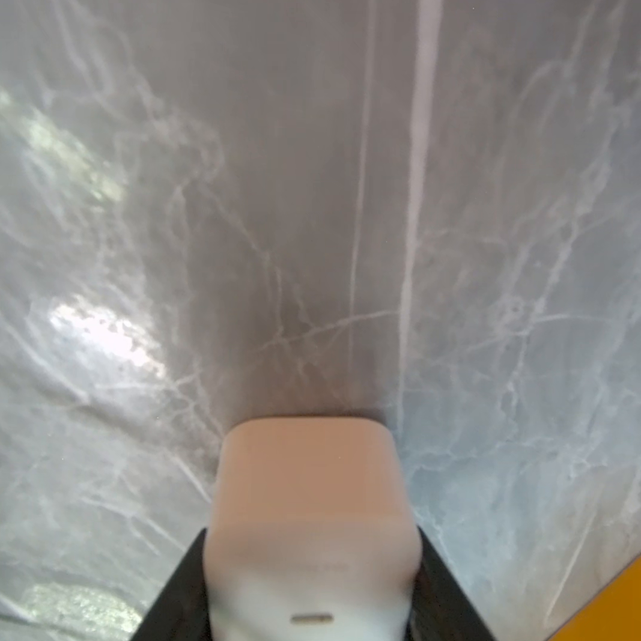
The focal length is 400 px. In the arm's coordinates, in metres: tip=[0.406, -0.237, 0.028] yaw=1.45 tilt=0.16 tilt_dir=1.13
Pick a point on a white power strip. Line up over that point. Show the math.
White power strip: at (311, 494)
Going straight down, the gripper lands at: (312, 547)
Gap right in the image ≈ -0.002 m
Gap up in the image ≈ 0.030 m
Image right, in the arm's axes = (cos(yaw), sin(yaw)) = (cos(1.45), sin(1.45)) = (0.121, 0.993)
Image up, in the arm's axes = (-sin(yaw), cos(yaw)) = (-0.993, 0.121)
Move = gap right · image right + gap up · image up = -0.002 · (0.121, 0.993) + 0.030 · (-0.993, 0.121) = (-0.030, 0.002) m
New position = tip + move = (0.406, -0.237) + (-0.030, 0.002) = (0.376, -0.235) m
Distance to move = √((-0.030)² + 0.002²) = 0.030 m
Lined up to begin with (within 0.02 m)? 0.030 ≥ 0.02, so no
